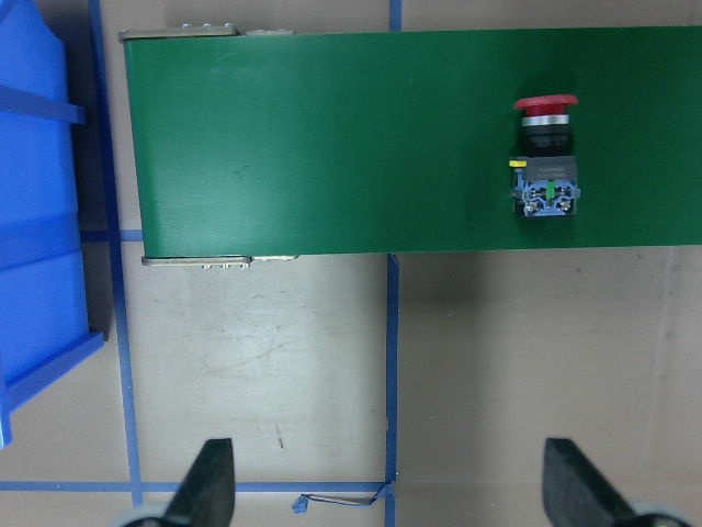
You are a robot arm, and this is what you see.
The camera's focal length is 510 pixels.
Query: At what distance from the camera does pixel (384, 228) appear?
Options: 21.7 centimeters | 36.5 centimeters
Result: 36.5 centimeters
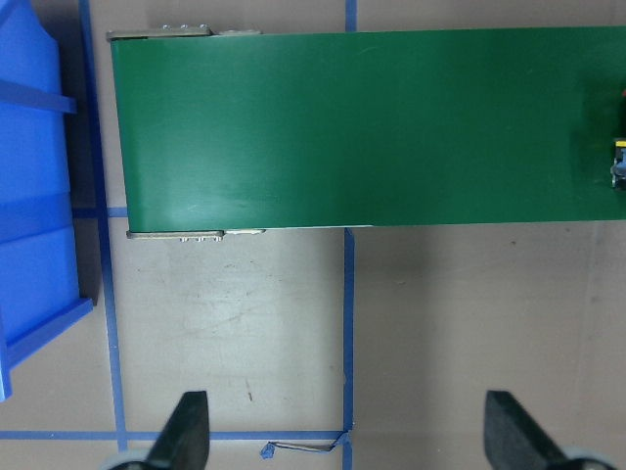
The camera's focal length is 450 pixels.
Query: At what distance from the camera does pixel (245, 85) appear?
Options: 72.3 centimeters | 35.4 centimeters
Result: 35.4 centimeters
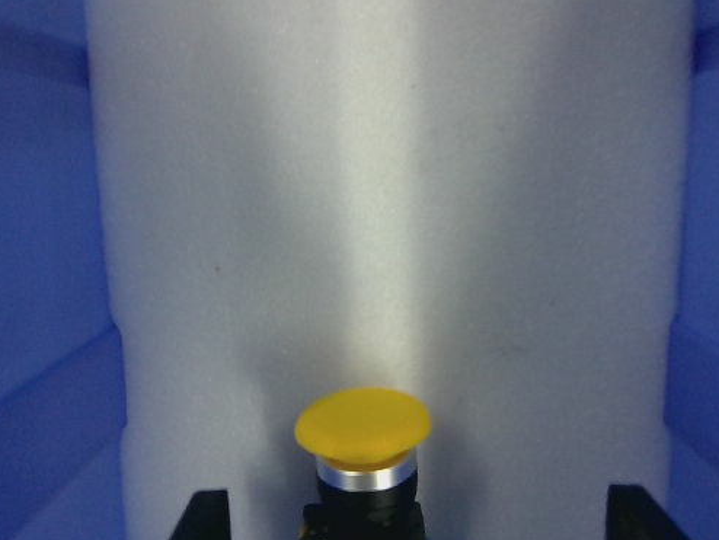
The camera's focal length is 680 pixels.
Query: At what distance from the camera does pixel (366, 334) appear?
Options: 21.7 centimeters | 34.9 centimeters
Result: 21.7 centimeters
